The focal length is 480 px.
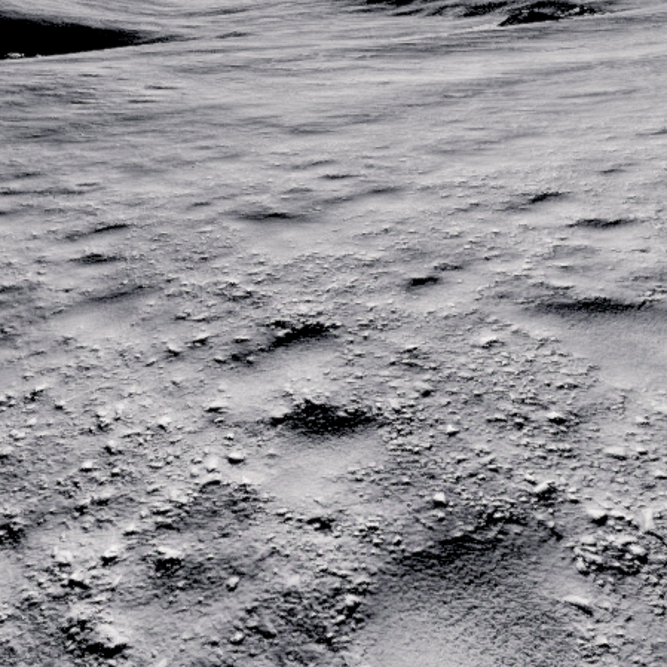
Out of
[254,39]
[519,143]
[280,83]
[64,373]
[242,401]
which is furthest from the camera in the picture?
[254,39]

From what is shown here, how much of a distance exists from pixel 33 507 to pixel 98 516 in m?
0.44

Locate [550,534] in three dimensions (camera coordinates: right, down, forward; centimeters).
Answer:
(102, 96, 234)

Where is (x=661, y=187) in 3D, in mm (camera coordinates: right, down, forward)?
(3970, -1776, 6115)

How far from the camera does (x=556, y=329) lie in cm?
374

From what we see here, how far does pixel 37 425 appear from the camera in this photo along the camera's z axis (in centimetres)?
323

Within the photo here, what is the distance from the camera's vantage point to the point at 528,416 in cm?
300

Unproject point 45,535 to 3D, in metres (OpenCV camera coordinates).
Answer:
(-1.57, 1.10, 2.47)

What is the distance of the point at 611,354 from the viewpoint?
11.3 ft

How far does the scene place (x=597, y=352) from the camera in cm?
346

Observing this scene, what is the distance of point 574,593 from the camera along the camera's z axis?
6.92 ft

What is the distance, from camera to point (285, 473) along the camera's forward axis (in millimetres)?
2754

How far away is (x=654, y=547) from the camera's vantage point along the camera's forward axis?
7.42ft

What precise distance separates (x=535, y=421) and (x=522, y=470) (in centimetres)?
41

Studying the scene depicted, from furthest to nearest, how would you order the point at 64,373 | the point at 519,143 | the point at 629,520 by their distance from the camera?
the point at 519,143
the point at 64,373
the point at 629,520

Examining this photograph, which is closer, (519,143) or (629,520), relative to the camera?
(629,520)

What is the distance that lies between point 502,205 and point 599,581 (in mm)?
4910

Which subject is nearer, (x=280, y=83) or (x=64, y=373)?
(x=64, y=373)

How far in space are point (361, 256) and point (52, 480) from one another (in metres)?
3.60

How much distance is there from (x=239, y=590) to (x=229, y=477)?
69cm

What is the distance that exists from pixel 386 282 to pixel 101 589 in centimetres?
337

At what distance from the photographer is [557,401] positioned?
3.08 metres

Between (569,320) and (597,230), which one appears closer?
(569,320)
